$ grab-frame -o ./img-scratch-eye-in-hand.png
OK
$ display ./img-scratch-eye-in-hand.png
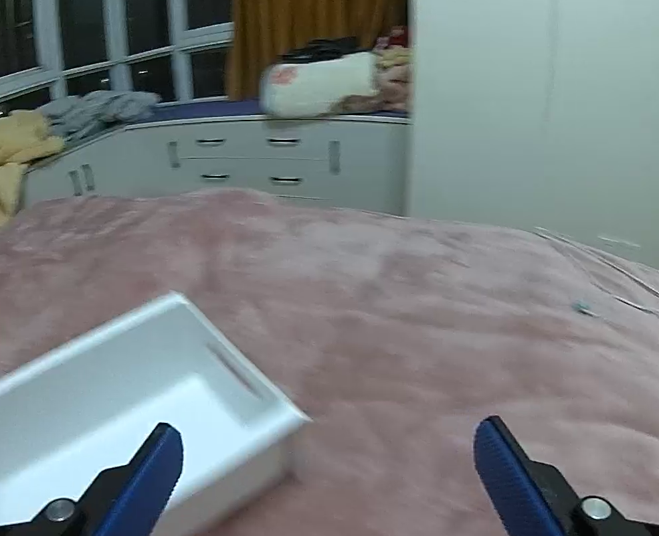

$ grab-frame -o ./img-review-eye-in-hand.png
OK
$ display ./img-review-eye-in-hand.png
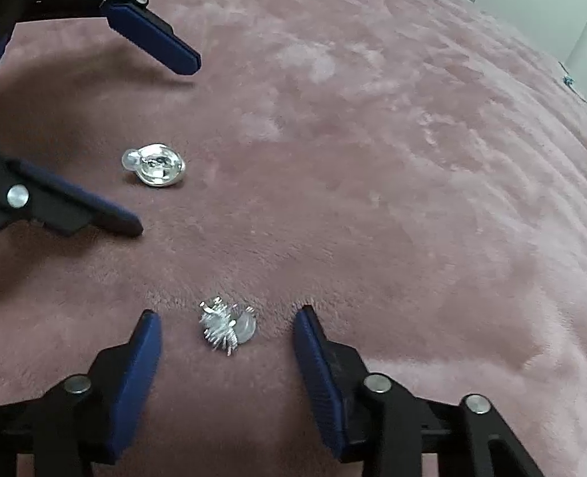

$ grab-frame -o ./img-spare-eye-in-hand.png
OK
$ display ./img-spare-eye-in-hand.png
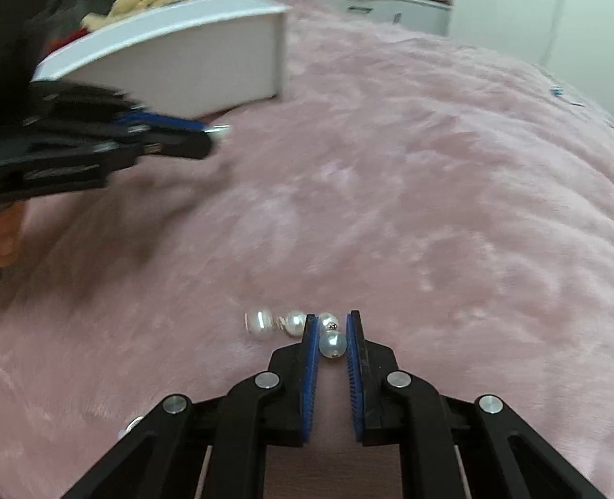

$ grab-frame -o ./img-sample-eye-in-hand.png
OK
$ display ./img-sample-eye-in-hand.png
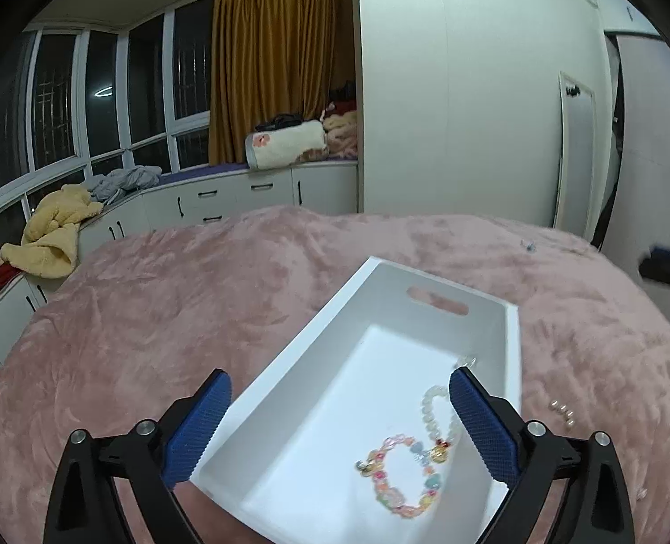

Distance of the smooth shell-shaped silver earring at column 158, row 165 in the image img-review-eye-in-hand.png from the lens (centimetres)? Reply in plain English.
Approximately 14.2 cm.
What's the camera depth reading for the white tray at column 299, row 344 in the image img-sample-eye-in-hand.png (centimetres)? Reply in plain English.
Depth: 20.3 cm.
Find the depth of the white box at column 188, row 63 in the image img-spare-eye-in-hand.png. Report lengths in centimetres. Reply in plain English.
Close to 20.7 cm.
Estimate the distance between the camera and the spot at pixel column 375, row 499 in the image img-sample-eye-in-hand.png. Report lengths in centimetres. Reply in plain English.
Around 17.3 cm.
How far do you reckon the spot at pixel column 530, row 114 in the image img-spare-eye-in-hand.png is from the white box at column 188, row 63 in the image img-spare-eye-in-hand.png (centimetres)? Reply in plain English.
Just about 37.6 cm.
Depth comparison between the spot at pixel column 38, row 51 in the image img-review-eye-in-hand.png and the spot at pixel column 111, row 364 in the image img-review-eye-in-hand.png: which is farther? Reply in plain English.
The spot at pixel column 38, row 51 in the image img-review-eye-in-hand.png is farther.
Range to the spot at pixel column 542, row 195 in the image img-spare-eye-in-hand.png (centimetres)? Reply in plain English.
I'd say 17.8 cm.
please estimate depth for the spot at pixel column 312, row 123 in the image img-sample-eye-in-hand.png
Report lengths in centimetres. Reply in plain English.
About 140.0 cm.
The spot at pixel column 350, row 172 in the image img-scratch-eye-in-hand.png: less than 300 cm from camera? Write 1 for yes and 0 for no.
1
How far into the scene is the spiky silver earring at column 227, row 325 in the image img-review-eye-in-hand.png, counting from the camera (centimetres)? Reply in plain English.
Roughly 11.7 cm.
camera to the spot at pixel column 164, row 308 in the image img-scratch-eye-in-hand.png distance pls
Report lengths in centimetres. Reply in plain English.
I'd estimate 35.5 cm.
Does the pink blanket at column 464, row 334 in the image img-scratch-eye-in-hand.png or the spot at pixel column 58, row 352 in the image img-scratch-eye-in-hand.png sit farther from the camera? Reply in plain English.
The pink blanket at column 464, row 334 in the image img-scratch-eye-in-hand.png.
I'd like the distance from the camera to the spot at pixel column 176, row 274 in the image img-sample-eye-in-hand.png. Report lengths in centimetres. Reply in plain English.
About 49.2 cm.
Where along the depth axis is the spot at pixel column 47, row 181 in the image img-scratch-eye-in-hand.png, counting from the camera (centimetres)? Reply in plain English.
143.2 cm from the camera.
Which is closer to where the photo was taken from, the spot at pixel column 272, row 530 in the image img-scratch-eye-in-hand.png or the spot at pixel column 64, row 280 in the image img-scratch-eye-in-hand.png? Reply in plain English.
The spot at pixel column 272, row 530 in the image img-scratch-eye-in-hand.png sits closer.
